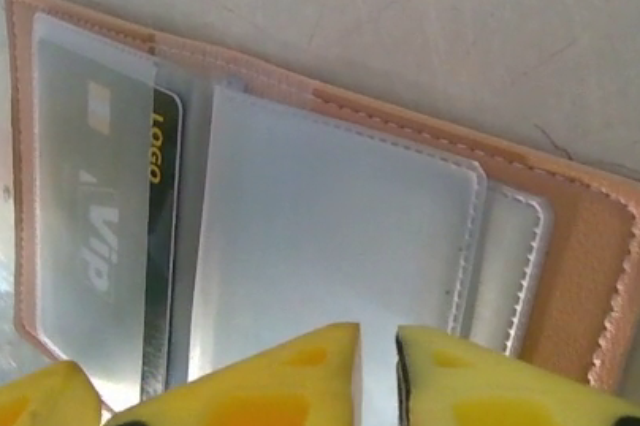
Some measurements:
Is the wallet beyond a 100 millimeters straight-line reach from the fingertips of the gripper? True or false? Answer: false
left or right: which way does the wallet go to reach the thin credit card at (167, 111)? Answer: left
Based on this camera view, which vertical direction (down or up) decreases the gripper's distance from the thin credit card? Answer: up
